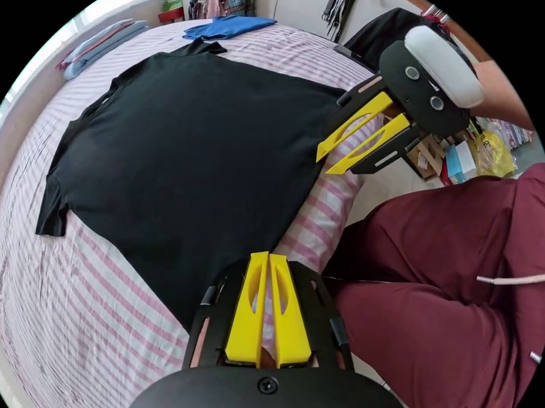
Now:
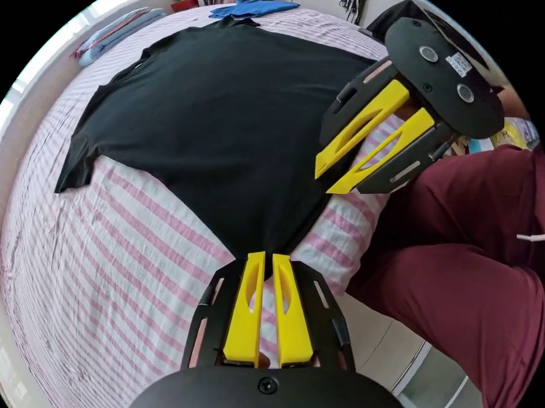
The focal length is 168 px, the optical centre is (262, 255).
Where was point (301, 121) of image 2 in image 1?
[237, 189]
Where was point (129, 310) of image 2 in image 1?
[110, 351]
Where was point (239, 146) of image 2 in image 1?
[180, 222]
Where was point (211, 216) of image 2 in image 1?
[161, 287]
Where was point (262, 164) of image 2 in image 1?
[198, 241]
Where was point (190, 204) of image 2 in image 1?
[145, 275]
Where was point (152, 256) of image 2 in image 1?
[122, 313]
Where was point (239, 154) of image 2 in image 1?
[180, 230]
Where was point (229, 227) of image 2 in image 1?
[175, 297]
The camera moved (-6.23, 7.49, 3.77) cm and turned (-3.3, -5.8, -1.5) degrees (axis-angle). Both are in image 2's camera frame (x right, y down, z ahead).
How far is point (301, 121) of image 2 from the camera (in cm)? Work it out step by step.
Same point in image 1: (237, 189)
Lens distortion: too large to triangulate
Estimated depth ≈ 18.0 cm
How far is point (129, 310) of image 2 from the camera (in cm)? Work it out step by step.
Same point in image 1: (110, 351)
Lens distortion: too large to triangulate
Estimated depth ≈ 20.1 cm
